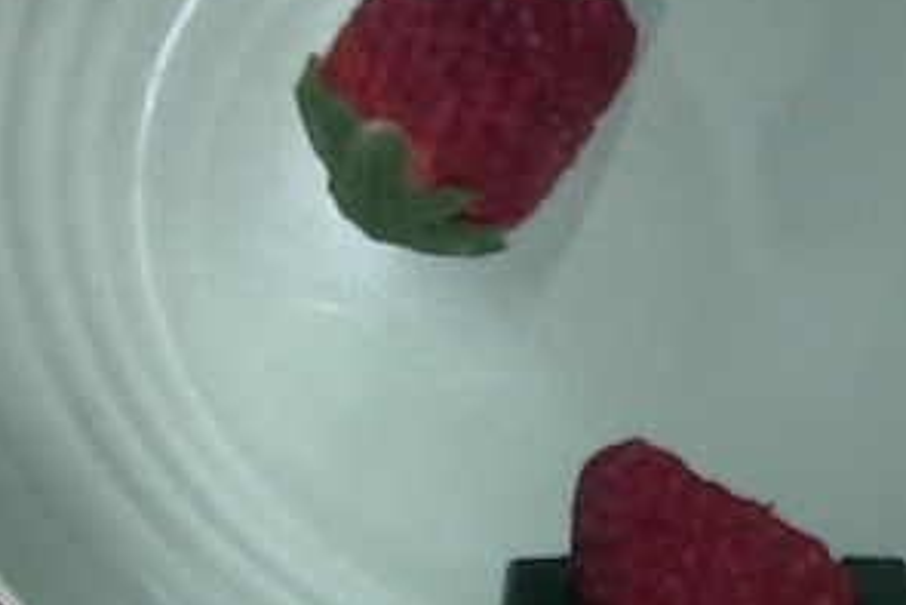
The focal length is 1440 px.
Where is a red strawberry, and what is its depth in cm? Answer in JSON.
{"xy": [465, 84], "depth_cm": 15.3}
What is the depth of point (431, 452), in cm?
21.1
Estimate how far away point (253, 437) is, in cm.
21.2
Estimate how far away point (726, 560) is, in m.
0.13
